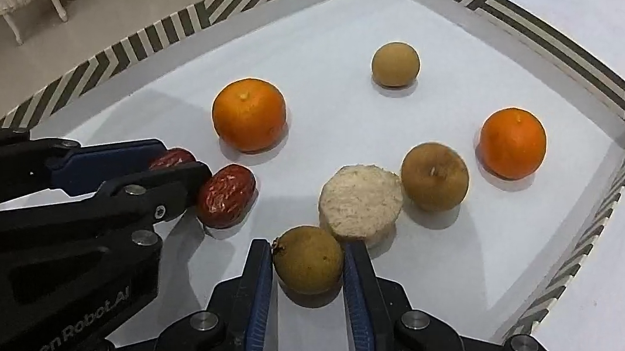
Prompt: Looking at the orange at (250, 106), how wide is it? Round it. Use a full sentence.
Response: The orange at (250, 106) is roughly 3 cm across.

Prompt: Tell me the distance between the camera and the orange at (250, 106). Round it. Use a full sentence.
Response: Seen from the camera, the orange at (250, 106) lies at a depth of 15 cm.

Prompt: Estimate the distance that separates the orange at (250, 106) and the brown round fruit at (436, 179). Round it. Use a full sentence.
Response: Measured in 3D, the distance from the orange at (250, 106) to the brown round fruit at (436, 179) is 8 cm.

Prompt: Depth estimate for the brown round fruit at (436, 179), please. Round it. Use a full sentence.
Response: The brown round fruit at (436, 179) has a depth from the camera of 12 cm.

